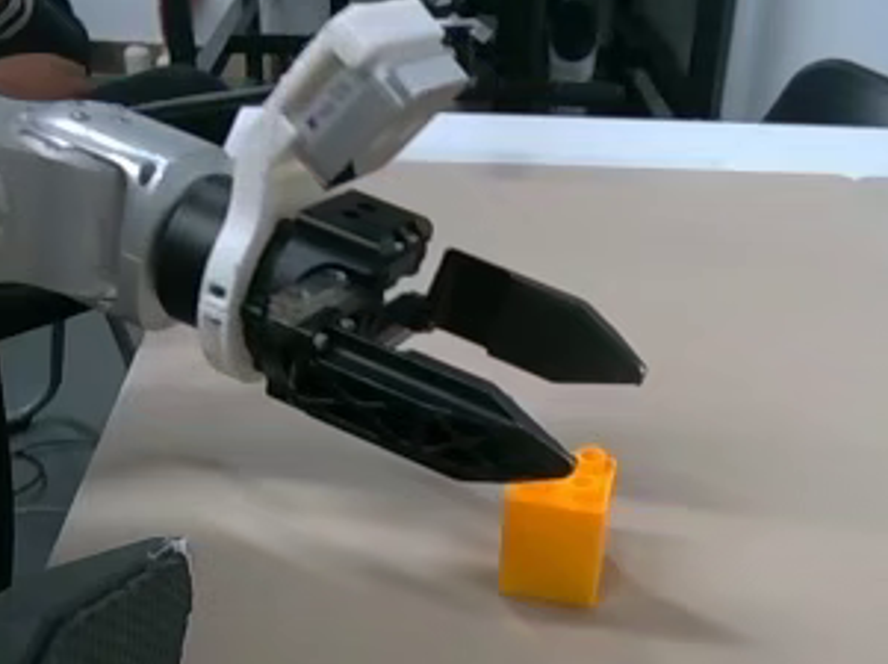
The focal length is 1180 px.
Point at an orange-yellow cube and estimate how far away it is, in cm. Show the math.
Location: (562, 514)
Edge pixels: (506, 517), (606, 529)
Apparent size = sqrt((606 - 506)^2 + (529 - 517)^2) = 101 px
Actual size: about 2.8 cm
Depth = focal length * actual size / apparent size = 1180 * 2.8 / 101 = 32.7 cm
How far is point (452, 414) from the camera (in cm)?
31.3
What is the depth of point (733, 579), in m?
0.361
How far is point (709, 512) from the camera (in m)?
0.392
